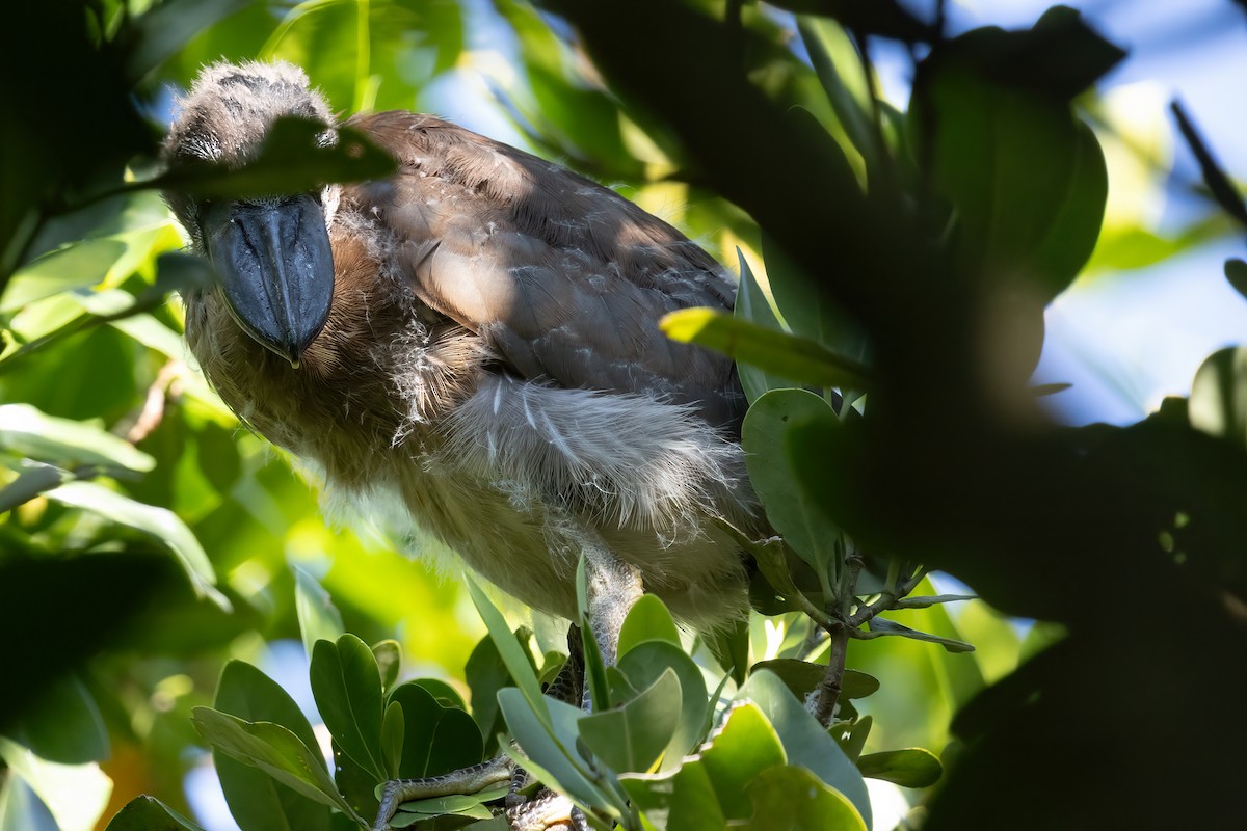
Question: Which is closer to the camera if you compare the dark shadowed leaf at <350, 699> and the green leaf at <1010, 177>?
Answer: green leaf

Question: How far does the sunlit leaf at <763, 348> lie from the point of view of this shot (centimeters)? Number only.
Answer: 55.1

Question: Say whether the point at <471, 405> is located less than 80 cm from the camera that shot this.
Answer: No

